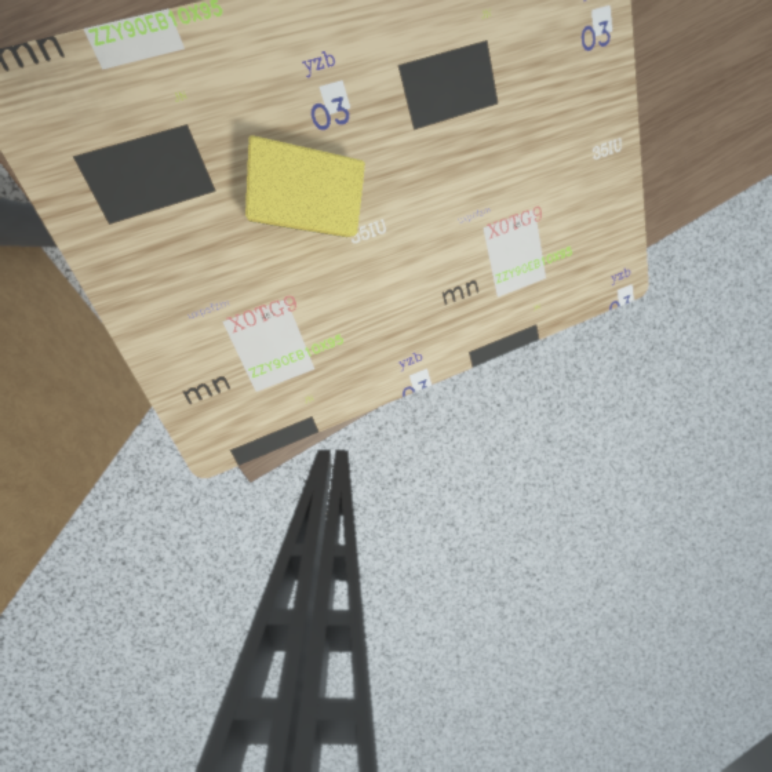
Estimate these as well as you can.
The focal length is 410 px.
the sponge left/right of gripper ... left
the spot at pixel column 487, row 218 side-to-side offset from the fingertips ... right by 119 mm
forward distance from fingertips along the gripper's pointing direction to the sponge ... 283 mm
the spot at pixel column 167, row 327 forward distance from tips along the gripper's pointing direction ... 250 mm
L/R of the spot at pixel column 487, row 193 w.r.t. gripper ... right
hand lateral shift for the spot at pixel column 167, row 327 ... left by 178 mm
